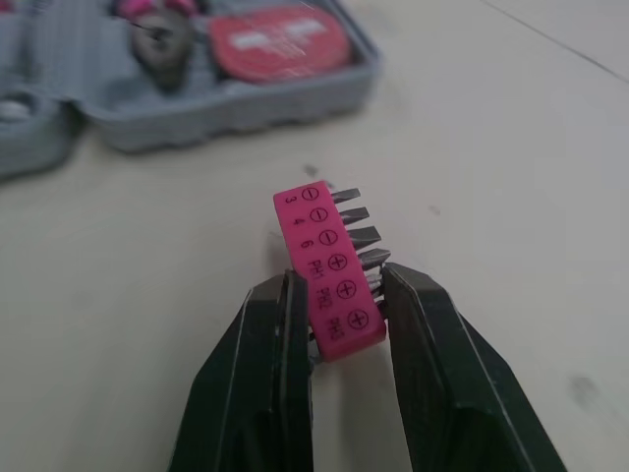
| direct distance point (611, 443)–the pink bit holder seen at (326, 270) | 8.1 centimetres |
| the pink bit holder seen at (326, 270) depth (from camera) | 9.6 centimetres |
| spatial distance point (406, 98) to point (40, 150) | 14.8 centimetres |
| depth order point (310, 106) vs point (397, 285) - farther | point (310, 106) |
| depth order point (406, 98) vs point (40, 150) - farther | point (406, 98) |
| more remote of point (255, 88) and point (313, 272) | point (255, 88) |
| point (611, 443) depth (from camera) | 9.3 centimetres |
